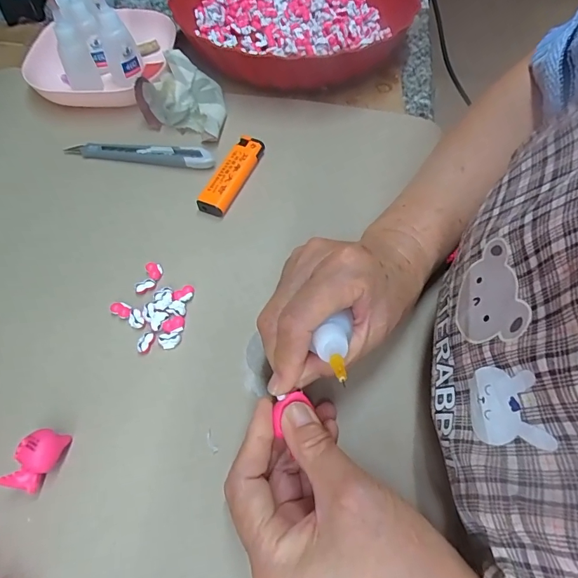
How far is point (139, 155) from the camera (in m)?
0.347
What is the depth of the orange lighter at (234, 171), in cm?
33.9
